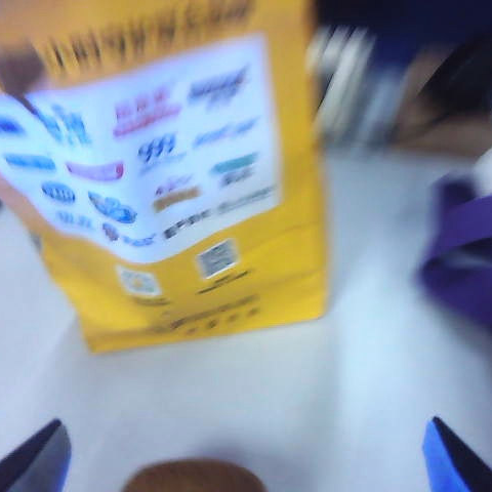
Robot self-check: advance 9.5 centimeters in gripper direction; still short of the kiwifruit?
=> no
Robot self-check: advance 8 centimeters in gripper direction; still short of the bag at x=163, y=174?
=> yes
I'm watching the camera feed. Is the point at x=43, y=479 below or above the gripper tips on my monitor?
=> below
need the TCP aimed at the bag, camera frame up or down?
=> up
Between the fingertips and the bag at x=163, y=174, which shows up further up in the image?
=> the bag at x=163, y=174
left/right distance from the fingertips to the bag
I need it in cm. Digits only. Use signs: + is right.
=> -4.3
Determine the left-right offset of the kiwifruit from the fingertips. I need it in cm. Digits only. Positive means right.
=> -3.4
